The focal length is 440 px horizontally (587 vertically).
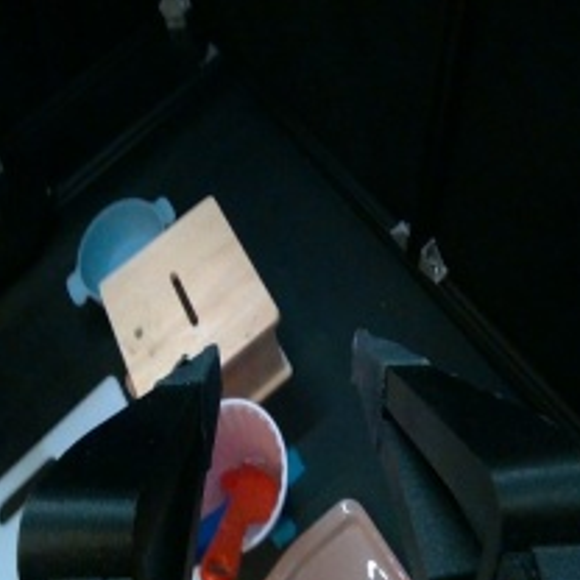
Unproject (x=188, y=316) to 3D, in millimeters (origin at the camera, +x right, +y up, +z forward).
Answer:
(-103, -20, 435)

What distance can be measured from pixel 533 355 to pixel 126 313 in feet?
1.367

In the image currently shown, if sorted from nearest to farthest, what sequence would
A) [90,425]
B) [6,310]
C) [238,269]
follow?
[238,269]
[90,425]
[6,310]

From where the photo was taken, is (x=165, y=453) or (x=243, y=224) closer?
(x=165, y=453)

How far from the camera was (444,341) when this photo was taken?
0.496 metres

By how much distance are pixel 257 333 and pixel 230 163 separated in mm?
297

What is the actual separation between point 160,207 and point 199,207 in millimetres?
105

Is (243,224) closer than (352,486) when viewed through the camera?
No

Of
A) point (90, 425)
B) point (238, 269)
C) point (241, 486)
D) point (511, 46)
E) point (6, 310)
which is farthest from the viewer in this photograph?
point (6, 310)

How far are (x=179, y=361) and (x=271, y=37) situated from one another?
35.0 centimetres

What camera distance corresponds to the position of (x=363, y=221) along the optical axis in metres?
0.574

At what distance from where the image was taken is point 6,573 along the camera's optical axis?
44.6cm

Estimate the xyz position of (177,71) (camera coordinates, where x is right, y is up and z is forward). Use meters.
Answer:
(-0.189, 0.274, 0.727)

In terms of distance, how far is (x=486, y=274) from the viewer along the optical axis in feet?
1.491

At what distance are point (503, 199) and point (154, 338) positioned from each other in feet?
1.100

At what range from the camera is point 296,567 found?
1.373 feet

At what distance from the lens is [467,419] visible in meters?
0.089

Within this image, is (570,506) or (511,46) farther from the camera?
(511,46)

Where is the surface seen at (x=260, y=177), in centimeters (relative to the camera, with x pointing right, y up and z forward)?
(-4.3, 12.1, 63.1)

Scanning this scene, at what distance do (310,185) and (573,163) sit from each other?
34.2 cm

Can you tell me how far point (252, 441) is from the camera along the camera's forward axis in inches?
16.79

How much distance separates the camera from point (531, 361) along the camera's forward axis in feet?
1.504

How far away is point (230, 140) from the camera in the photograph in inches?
26.36
